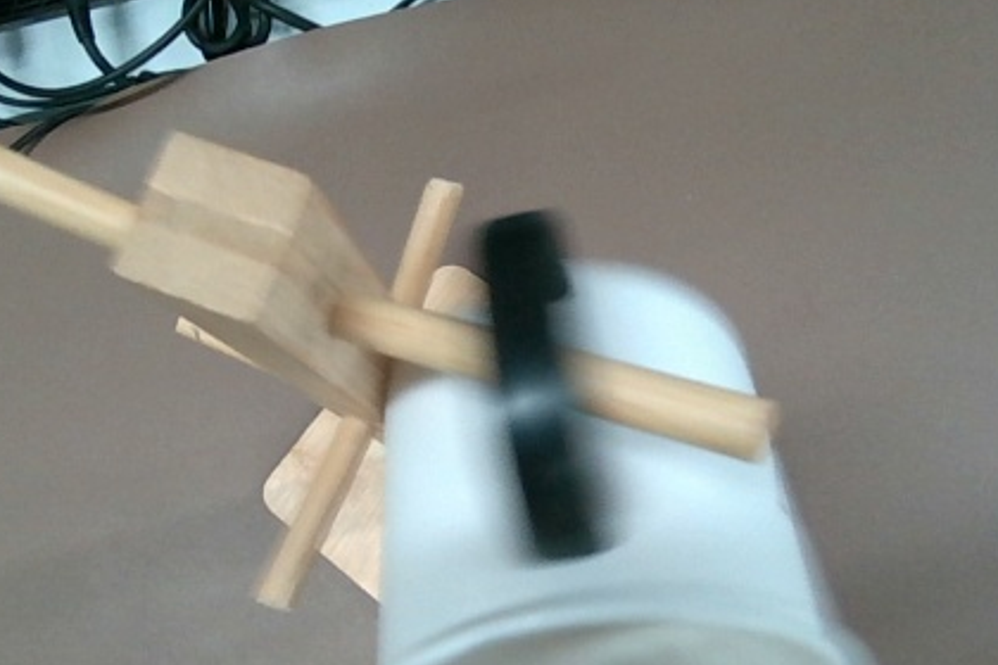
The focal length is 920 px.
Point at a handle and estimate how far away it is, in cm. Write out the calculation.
Location: (538, 383)
Endpoints: (515, 216), (563, 559)
Size in pixels = sqrt((563 - 515)^2 + (559 - 216)^2) = 346 px
Actual size: about 5.8 cm
Distance = focal length * actual size / size in pixels = 920 * 5.8 / 346 = 15.4 cm
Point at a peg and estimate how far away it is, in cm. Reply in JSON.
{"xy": [652, 400], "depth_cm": 14.0}
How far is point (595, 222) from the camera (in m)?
0.482
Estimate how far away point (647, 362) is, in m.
0.165
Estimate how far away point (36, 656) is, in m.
0.481
